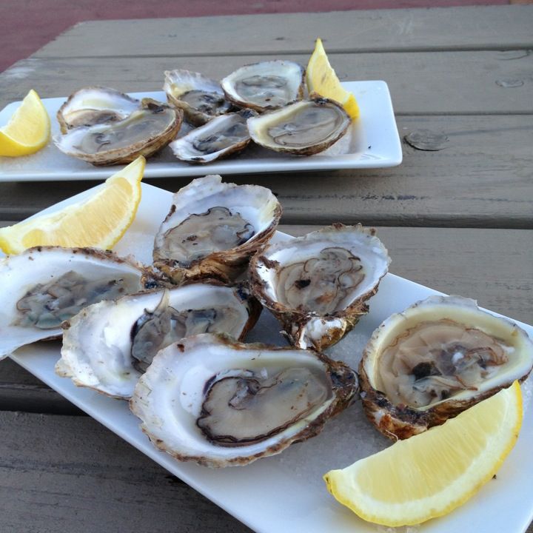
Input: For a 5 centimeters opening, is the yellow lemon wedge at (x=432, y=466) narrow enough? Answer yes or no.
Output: yes
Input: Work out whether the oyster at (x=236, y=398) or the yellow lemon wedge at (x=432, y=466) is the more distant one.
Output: the oyster
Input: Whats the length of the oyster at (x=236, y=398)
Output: around 8.8 centimeters
